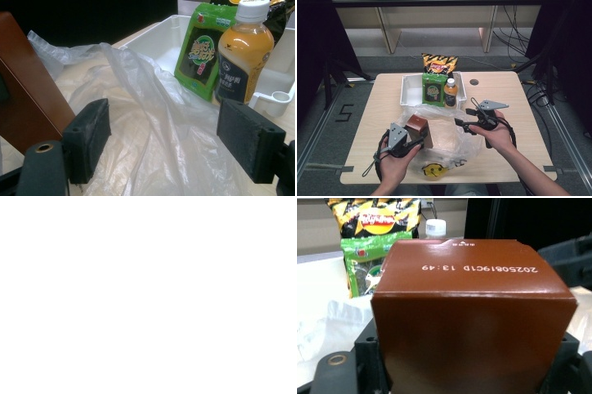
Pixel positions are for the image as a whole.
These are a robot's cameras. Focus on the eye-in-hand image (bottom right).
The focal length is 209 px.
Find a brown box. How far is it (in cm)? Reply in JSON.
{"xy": [471, 329], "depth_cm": 5.7}
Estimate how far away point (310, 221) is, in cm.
131.2
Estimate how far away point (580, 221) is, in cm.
103.0
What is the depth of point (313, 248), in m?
1.404
